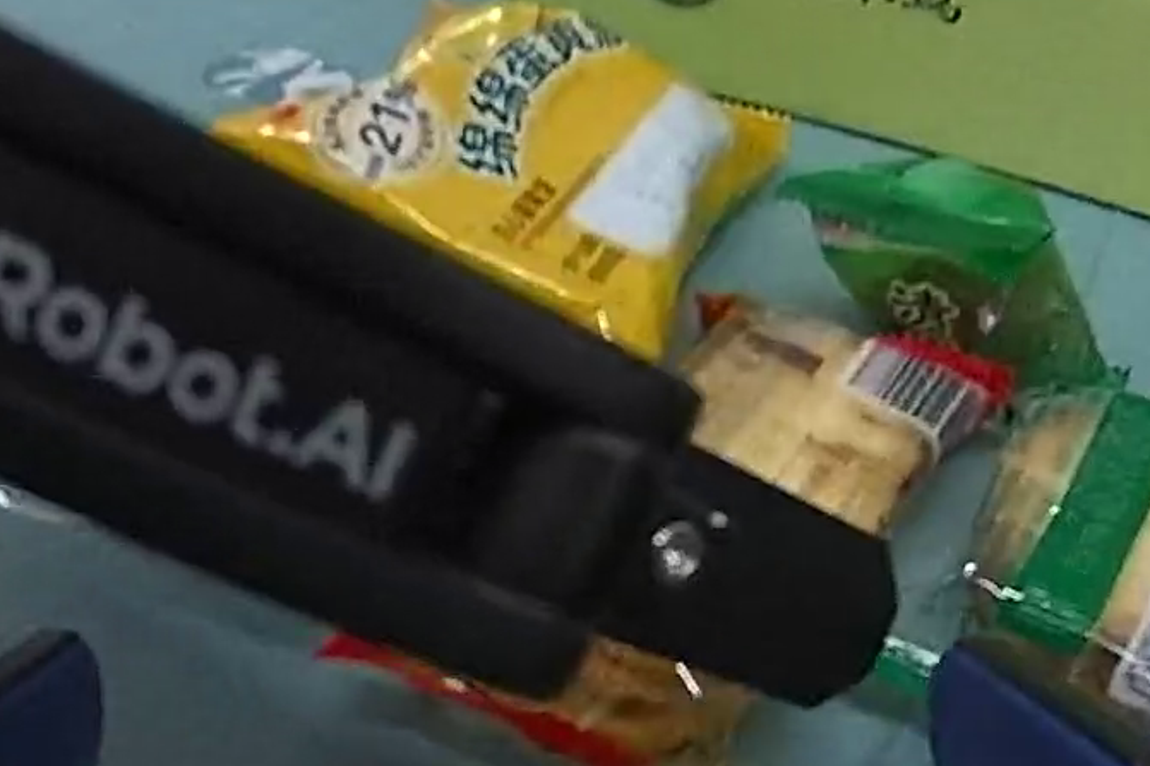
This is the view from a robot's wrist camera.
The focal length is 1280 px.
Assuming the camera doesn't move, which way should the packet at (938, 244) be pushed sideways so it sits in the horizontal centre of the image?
Left
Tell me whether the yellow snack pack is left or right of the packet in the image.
Left
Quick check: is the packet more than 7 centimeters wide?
No
